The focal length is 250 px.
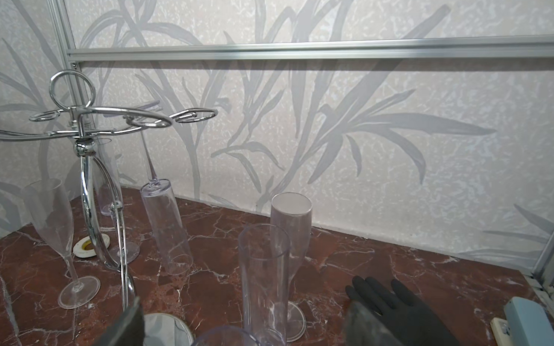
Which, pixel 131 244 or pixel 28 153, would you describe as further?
pixel 28 153

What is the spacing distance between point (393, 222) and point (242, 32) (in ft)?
1.799

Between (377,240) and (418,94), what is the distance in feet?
1.000

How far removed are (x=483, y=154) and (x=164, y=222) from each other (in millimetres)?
604

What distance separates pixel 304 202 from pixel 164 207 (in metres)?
0.196

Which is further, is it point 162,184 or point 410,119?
point 410,119

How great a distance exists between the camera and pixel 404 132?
574 millimetres

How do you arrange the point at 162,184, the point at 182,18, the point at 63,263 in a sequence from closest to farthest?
the point at 162,184
the point at 63,263
the point at 182,18

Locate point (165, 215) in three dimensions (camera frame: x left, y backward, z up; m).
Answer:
(0.164, -0.351, -0.058)

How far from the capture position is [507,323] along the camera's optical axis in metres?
0.452

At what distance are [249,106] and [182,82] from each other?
7.77 inches

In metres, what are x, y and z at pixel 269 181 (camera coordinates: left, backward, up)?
(0.027, -0.698, -0.023)

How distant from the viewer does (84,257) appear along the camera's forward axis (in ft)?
1.656

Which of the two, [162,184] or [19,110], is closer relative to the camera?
[162,184]

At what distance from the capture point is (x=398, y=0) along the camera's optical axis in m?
0.491

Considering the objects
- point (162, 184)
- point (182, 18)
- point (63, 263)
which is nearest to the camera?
point (162, 184)

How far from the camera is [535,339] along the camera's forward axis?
0.378 metres

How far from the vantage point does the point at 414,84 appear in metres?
0.536

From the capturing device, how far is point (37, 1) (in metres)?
0.599

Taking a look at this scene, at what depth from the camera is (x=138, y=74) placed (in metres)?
0.671

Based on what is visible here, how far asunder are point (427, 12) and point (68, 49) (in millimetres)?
896

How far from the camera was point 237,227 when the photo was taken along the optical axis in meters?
0.635

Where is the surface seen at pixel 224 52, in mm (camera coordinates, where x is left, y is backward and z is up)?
(122, -563, 258)
